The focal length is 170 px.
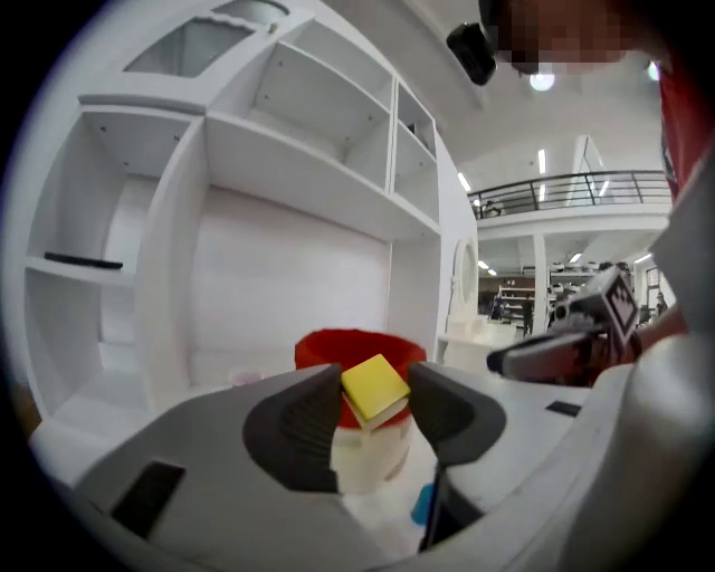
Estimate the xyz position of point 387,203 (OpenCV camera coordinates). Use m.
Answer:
(0.059, -0.198, 0.386)

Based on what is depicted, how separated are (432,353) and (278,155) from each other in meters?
0.685

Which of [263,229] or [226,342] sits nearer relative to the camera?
[226,342]

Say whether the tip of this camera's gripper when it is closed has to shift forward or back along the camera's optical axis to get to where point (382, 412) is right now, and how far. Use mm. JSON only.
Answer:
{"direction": "back", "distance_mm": 32}

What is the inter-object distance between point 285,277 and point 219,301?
0.184 metres

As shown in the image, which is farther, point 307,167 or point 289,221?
point 289,221

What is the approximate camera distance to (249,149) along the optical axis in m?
0.203

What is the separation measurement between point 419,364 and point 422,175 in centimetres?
74.1

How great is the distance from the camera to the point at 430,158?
0.525m

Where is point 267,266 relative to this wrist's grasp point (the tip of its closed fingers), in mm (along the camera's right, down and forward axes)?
(-267, -104, 311)

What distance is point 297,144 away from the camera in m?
0.215

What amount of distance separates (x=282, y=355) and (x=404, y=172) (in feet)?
2.618

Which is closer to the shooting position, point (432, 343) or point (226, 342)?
point (226, 342)

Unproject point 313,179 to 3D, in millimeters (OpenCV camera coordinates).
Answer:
(-98, -210, 295)

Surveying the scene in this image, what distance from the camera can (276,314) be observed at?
1.426 feet

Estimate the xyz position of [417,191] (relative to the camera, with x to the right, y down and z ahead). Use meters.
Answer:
(0.220, -0.379, 0.615)

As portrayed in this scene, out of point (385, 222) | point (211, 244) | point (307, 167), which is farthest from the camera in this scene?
point (385, 222)

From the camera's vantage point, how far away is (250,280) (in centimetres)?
39.2

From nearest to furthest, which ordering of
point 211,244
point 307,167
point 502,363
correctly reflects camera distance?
point 502,363 → point 307,167 → point 211,244

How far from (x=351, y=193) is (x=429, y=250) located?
366 mm

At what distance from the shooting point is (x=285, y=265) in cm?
45.4

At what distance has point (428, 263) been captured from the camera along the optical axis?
585 millimetres

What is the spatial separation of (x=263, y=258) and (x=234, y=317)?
6.78 inches

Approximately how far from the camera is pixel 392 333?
663 mm

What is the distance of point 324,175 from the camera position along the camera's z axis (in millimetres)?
288

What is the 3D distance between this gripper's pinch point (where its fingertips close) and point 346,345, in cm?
19.2

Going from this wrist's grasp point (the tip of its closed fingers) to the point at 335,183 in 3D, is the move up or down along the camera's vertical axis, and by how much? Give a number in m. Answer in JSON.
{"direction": "up", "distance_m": 0.260}
